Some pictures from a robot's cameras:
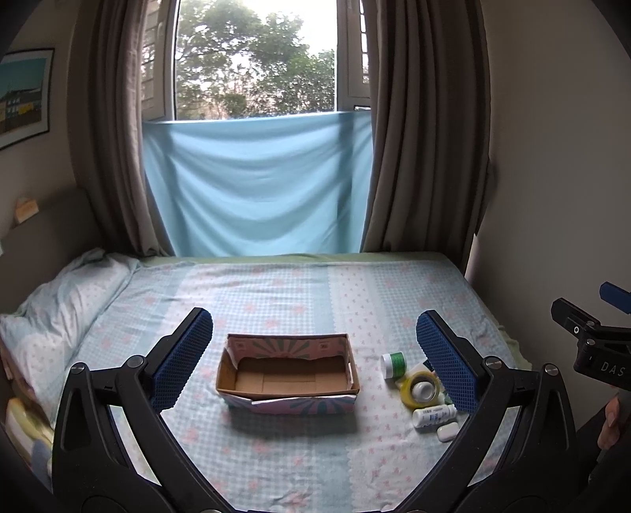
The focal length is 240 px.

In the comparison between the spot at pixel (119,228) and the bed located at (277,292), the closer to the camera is the bed located at (277,292).
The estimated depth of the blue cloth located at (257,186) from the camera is 1073 mm.
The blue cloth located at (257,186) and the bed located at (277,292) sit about 492 mm from each other.
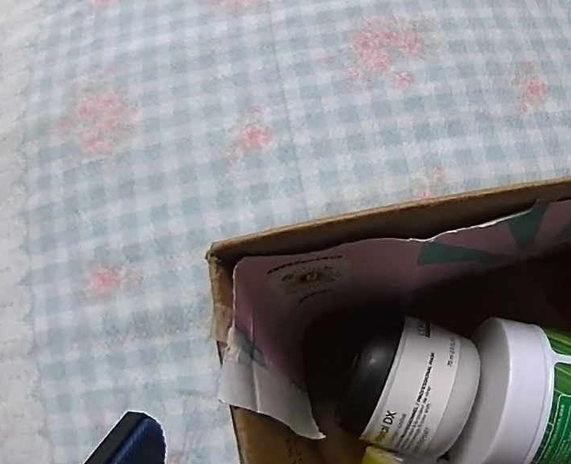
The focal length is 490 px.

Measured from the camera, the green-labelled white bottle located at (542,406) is 152 mm away.
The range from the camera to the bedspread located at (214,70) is 297 mm.
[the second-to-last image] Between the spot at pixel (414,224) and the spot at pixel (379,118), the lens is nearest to the spot at pixel (379,118).
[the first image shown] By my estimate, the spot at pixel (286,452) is 412 mm from the camera.
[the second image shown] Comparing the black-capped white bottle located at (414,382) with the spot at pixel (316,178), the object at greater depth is the spot at pixel (316,178).
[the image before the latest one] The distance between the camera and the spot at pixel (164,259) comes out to 1109 mm.
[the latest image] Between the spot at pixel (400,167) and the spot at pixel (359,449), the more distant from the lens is the spot at pixel (400,167).
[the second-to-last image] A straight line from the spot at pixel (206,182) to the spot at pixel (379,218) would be 823 mm long.
